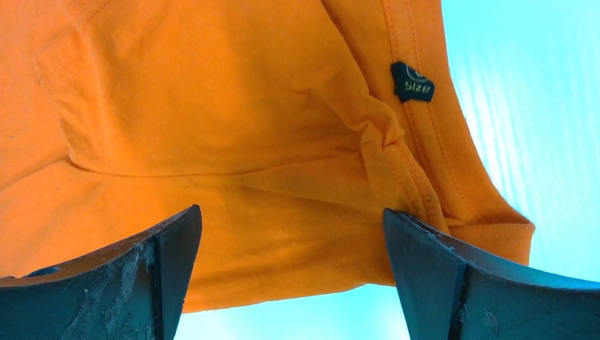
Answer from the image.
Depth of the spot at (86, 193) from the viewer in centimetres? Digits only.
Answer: 20.1
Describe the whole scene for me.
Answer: A rumpled orange garment with stitched seams and a small dark tag lies on a pale, bluish-white surface. Two dark gripper fingers reach in from the bottom left and bottom right, over the fabric.
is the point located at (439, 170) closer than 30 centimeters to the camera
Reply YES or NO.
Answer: YES
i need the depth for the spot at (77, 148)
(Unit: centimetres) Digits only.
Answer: 19.2
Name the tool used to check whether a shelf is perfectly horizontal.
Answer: A spirit level.
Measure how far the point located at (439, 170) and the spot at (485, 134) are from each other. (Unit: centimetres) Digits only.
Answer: 2.6
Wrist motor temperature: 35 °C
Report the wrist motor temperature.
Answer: The wrist motor temperature is 35 °C.
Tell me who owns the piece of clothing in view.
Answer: I can't tell who owns it from a photo.
